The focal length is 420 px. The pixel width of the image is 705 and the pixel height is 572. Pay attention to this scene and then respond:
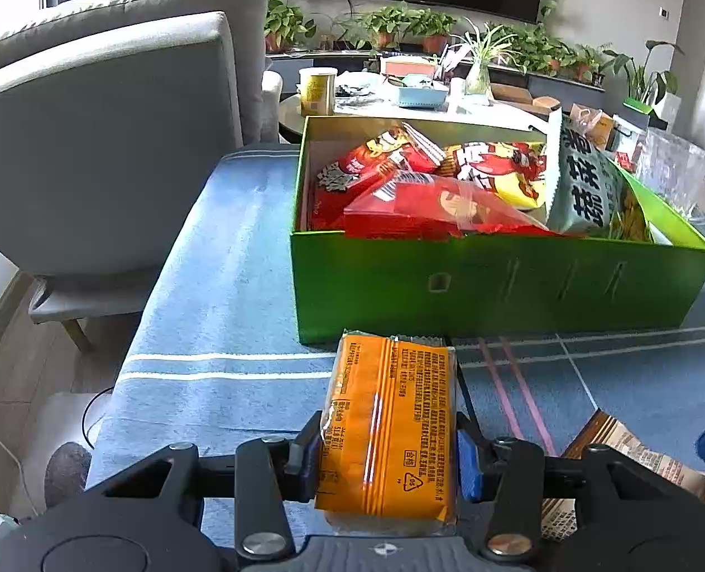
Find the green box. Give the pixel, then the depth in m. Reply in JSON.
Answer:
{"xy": [498, 292], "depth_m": 0.207}

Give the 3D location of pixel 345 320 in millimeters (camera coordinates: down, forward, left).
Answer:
(18, 213, 3)

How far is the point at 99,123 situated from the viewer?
1.420ft

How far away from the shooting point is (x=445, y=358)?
13.8 centimetres

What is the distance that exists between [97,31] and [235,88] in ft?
0.716

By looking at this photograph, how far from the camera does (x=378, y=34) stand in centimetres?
203.2

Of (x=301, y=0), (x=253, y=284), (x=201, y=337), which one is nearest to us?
(x=201, y=337)

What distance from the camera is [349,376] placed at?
0.133 meters

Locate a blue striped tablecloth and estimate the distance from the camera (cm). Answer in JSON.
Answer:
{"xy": [206, 308], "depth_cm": 23.8}

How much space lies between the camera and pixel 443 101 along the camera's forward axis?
1023 millimetres

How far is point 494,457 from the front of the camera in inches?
3.68

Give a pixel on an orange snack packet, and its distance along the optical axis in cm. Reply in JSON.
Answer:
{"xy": [385, 430], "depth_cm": 11.8}

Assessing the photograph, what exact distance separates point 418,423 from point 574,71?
2.927 m

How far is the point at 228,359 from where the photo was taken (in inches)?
8.18

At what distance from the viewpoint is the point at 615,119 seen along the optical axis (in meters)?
2.225

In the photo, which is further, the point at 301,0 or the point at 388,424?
the point at 301,0

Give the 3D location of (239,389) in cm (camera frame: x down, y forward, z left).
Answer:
(4.9, 19.3, 5.5)

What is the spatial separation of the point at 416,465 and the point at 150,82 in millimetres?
487

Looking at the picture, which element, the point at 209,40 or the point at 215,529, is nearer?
the point at 215,529

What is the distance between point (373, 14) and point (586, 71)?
4.722ft
